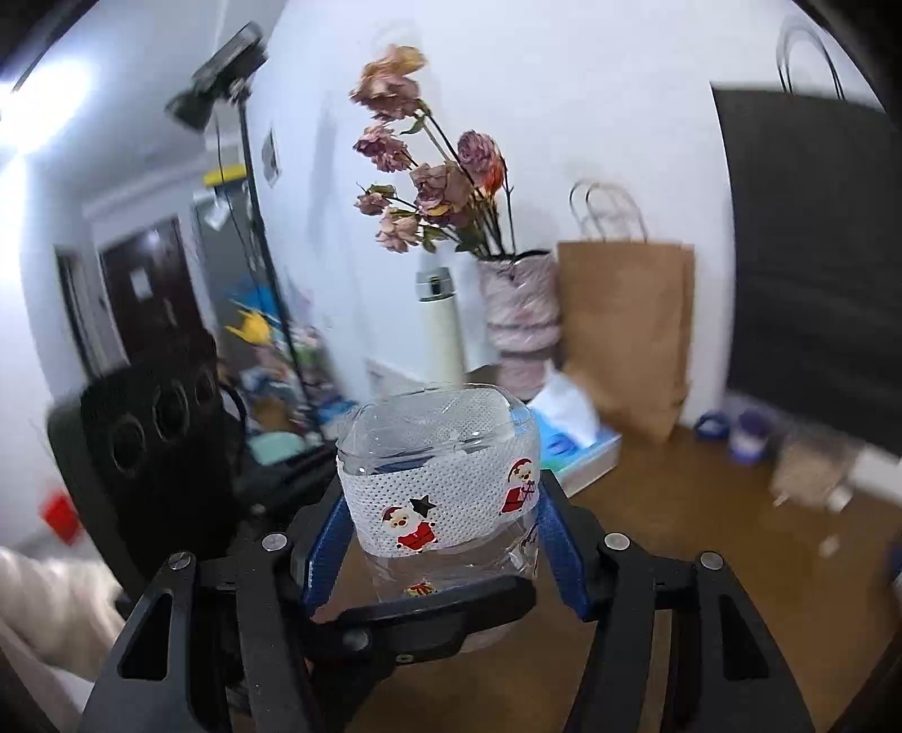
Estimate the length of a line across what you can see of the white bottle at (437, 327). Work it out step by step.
Real span ≈ 5.8 cm
Edges: (424, 329), (459, 325)
Span in the image = √((459 - 424)² + (329 - 325)²) = 35 px
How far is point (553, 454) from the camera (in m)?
0.358
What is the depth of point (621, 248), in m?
0.382
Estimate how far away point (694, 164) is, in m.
0.280
